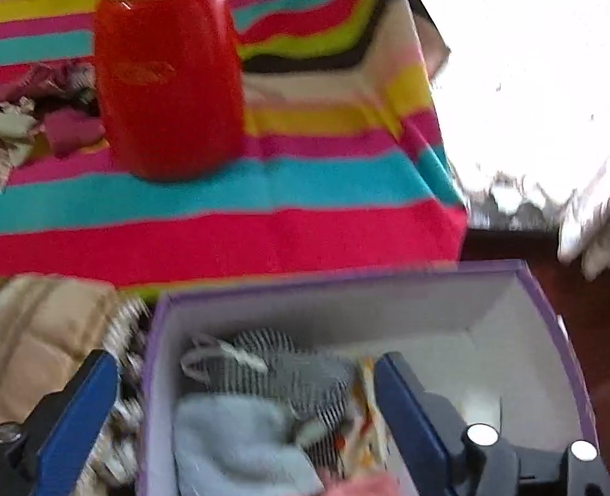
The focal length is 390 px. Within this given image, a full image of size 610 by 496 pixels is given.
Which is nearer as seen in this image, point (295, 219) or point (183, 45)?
point (183, 45)

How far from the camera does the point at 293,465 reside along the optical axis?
0.813 feet

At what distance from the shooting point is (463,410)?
0.32 metres

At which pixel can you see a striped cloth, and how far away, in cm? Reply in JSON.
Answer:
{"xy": [292, 367], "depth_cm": 27.2}

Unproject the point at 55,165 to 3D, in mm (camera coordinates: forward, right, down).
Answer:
(337, -254, -87)

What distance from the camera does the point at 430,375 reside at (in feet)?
1.16

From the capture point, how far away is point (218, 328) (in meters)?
0.29

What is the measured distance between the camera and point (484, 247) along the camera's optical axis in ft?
3.76

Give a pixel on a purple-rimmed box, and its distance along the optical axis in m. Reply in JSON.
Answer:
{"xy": [552, 335], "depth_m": 0.271}

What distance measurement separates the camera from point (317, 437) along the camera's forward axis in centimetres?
25.9

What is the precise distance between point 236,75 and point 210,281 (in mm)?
175

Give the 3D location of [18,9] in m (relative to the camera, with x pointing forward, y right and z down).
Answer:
(0.476, -0.509, -0.451)

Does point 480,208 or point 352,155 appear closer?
point 352,155

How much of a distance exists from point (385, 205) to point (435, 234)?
0.05 metres

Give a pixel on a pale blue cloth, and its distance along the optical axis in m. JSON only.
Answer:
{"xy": [241, 450], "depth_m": 0.246}

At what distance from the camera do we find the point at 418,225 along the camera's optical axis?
0.33 metres

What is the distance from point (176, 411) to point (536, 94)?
3.396 ft

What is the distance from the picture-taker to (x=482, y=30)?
0.69 meters

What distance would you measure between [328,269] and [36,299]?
20.2cm

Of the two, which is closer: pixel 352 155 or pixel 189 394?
pixel 189 394
